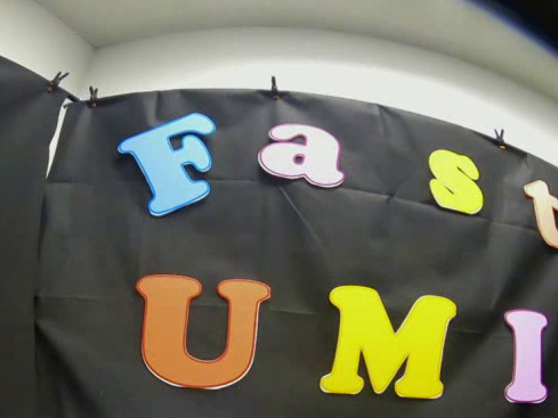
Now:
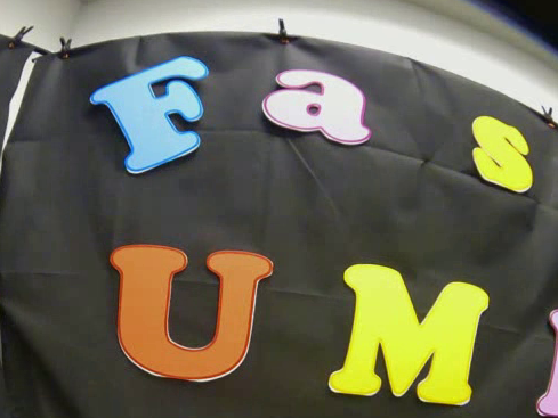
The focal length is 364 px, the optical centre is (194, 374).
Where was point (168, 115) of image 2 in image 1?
[183, 166]
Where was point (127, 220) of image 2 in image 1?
[150, 253]
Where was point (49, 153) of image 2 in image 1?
[83, 193]
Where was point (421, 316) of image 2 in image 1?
[396, 326]
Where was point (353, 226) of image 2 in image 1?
[333, 254]
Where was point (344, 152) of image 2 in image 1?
[323, 193]
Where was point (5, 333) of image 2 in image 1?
[39, 349]
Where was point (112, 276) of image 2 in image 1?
[137, 300]
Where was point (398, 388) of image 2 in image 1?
[379, 387]
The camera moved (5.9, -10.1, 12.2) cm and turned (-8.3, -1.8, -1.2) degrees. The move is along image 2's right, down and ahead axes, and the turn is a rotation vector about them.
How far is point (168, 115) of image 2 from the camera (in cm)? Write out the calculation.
Same point in image 1: (183, 166)
Lens distortion: too large to triangulate
Depth by eye ≈ 55.4 cm
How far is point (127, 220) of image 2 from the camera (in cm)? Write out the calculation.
Same point in image 1: (150, 253)
Lens distortion: too large to triangulate
Depth by eye ≈ 64.0 cm
